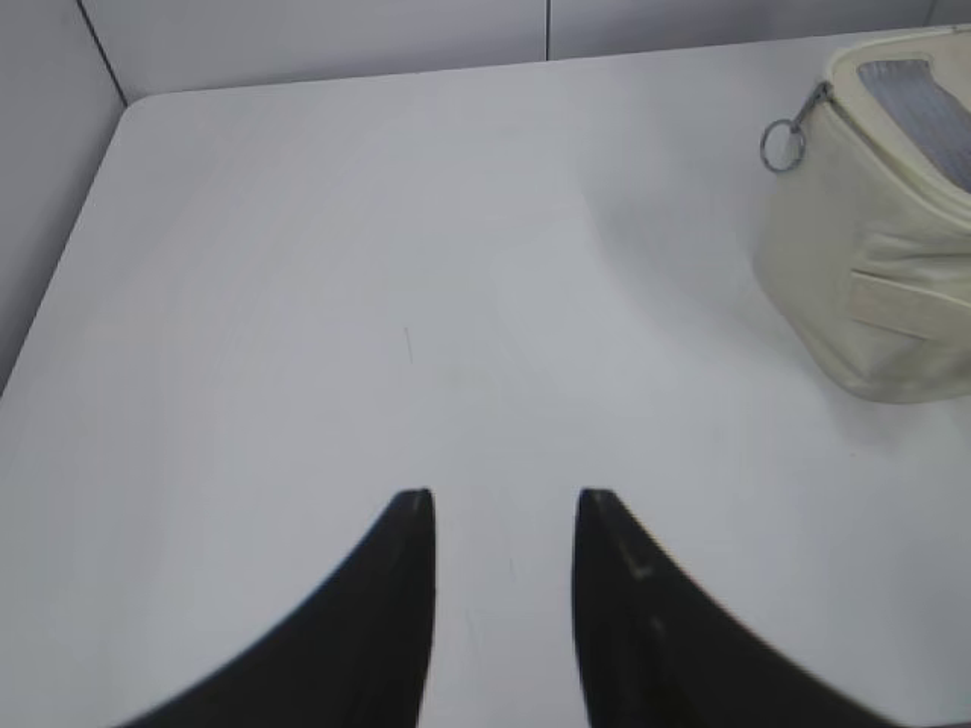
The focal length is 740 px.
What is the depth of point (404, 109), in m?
0.636
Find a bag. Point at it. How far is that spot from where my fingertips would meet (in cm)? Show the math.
Where the fingertips would meet: at (502, 559), depth ≈ 12.0 cm
Bag: at (880, 260), depth ≈ 35.7 cm
Ahead = object depth − fingertip depth = 35.7 − 12.0 = 23.7 cm
Right of the fingertips ≈ 18.4 cm
Down from the fingertips ≈ -7.3 cm
Total distance = √(ahead² + right² + down²) = √(23.7² + 18.4² + (-7.3)²) = 30.9 cm
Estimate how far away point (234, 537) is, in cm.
38.3
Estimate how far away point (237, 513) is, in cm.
39.2
